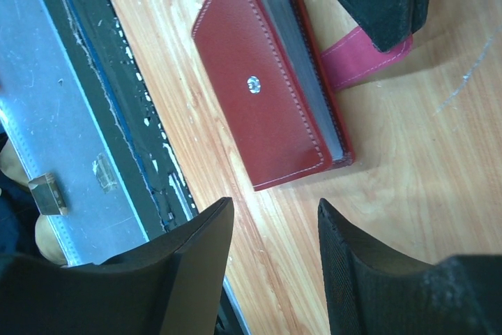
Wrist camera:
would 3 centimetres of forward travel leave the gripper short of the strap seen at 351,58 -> Yes.
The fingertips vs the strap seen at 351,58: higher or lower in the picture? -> Lower.
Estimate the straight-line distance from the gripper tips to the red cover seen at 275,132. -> Approx. 3.7 centimetres.
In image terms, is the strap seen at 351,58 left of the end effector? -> No.
